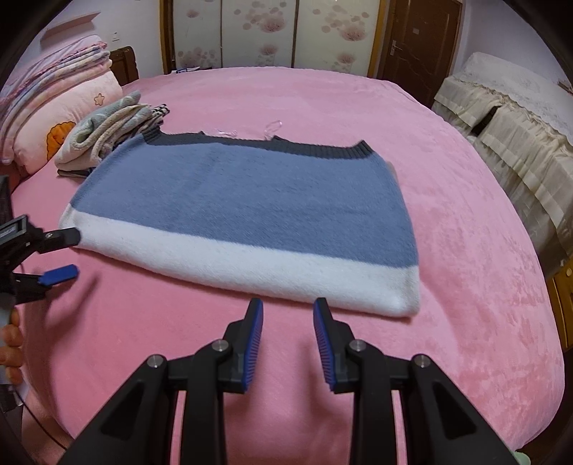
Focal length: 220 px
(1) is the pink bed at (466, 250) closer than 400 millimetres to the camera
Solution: Yes.
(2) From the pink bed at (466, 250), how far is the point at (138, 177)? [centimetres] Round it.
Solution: 44 centimetres.
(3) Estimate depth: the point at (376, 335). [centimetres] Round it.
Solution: 16 centimetres.
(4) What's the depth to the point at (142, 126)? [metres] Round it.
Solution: 0.37 metres.
